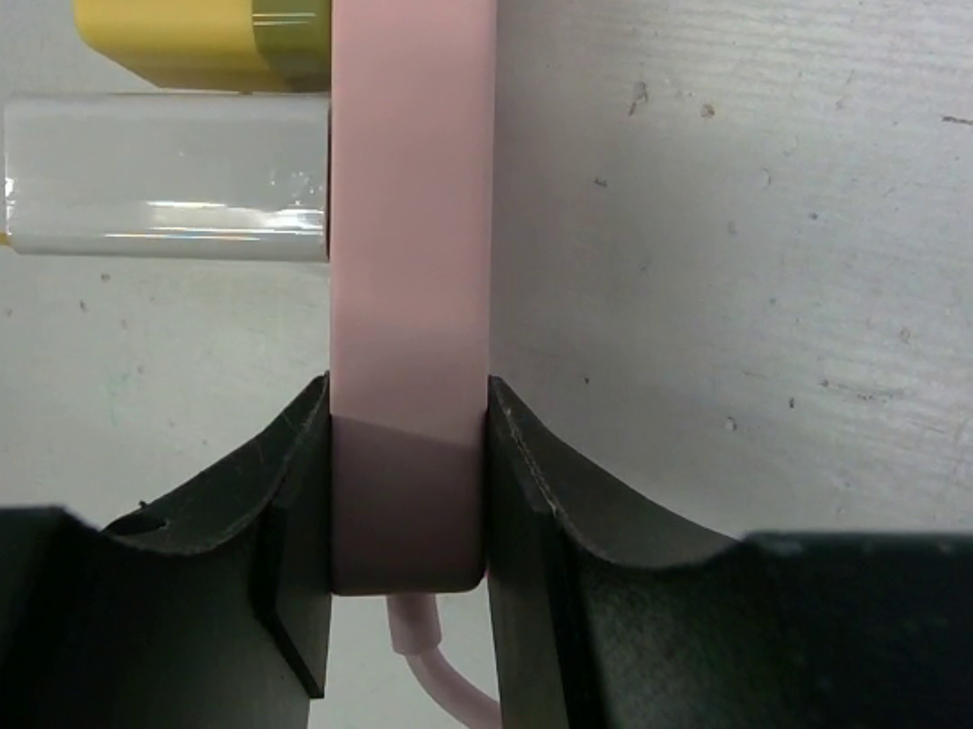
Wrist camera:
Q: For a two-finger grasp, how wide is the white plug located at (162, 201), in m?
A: 0.025 m
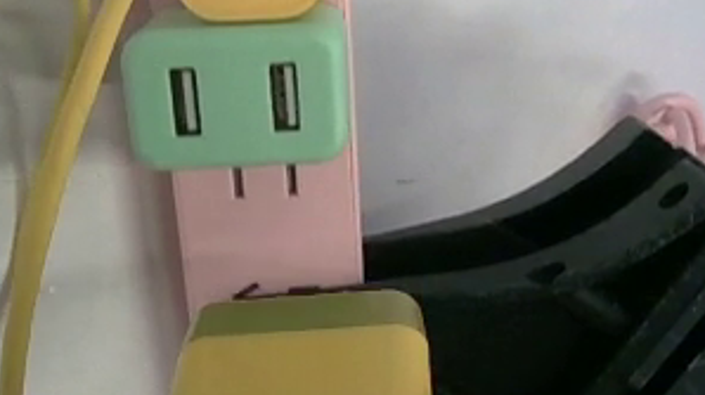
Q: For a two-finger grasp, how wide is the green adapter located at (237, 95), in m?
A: 0.027 m
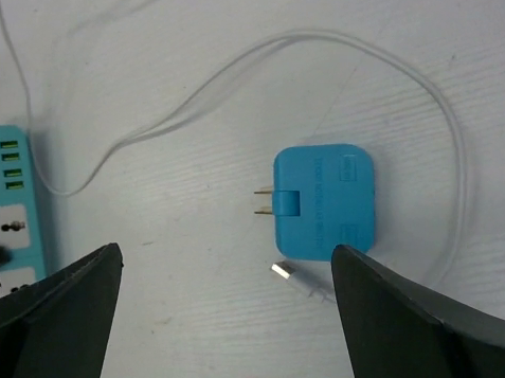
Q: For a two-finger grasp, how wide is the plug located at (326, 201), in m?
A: 0.056 m
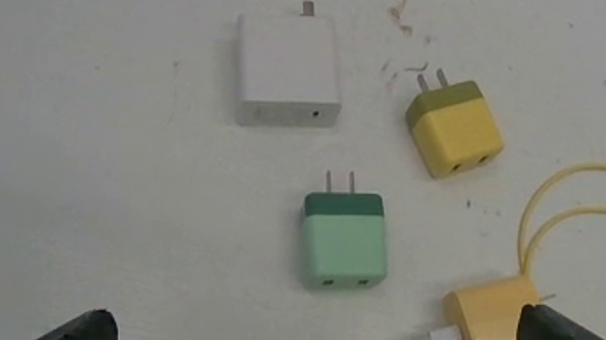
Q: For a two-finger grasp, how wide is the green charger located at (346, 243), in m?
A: 0.042 m
